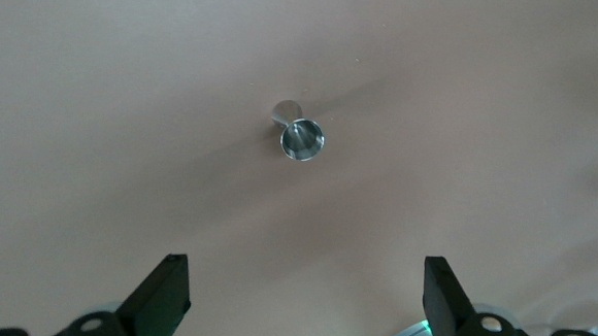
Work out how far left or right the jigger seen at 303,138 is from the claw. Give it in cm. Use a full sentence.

With respect to the gripper tips, the lateral displacement of the jigger seen at 303,138 is 2.9 cm left.

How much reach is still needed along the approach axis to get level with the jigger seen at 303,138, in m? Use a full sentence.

The remaining forward travel before the fingers are even with the jigger seen at 303,138 is 0.355 m.

